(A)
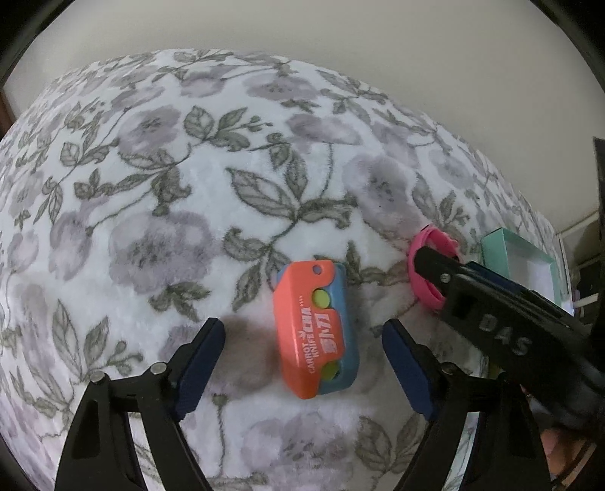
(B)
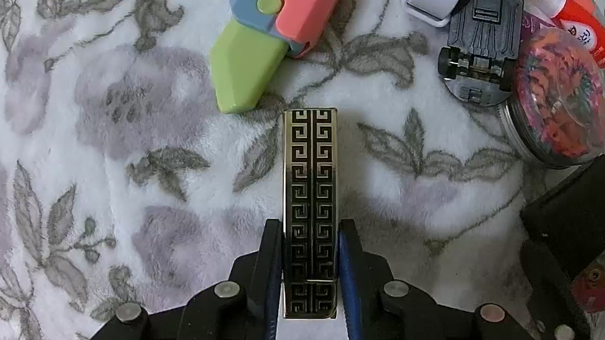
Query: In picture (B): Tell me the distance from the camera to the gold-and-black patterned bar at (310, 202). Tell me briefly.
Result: 11.7 cm, roughly.
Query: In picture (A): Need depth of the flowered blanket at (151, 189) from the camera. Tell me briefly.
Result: About 13.3 cm.
